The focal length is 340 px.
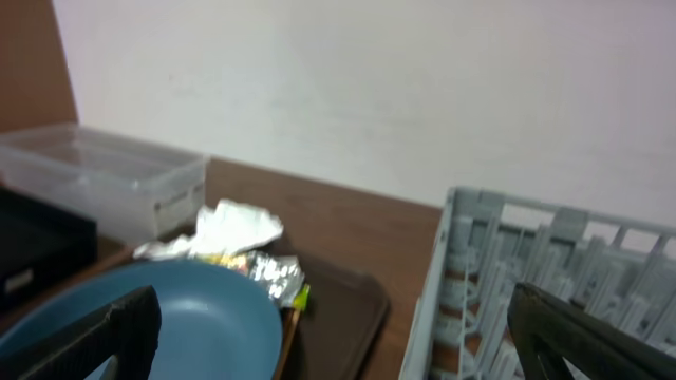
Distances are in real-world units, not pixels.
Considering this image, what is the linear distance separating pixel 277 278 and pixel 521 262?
318 mm

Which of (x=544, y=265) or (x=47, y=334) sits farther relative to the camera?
(x=544, y=265)

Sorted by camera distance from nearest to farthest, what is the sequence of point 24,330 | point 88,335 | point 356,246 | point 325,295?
1. point 88,335
2. point 24,330
3. point 325,295
4. point 356,246

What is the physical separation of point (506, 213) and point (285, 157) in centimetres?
42.8

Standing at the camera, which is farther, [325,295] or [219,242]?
[219,242]

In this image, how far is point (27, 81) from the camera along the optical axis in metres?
0.825

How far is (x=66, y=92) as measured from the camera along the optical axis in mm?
897

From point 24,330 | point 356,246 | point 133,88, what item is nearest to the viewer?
point 24,330

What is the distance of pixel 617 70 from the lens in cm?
46.9

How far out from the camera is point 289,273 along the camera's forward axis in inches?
15.57

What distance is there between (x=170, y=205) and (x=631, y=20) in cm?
65.4

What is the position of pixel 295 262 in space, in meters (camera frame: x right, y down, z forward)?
(-0.048, 0.090, 0.418)

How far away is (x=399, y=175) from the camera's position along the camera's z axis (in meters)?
0.638

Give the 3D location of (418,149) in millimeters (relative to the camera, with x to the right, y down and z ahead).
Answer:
(149, -69, 608)

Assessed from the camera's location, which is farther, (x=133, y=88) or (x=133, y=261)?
(x=133, y=88)

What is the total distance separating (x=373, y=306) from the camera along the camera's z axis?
0.377m

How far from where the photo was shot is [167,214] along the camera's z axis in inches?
17.71

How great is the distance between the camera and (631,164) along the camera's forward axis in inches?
19.58

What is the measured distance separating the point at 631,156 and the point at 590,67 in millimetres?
145

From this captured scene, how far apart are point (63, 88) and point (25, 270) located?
0.758 m

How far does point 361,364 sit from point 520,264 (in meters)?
0.264

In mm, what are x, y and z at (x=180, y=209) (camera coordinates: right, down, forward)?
(-212, 29, 468)

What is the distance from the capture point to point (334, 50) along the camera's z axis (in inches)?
23.79
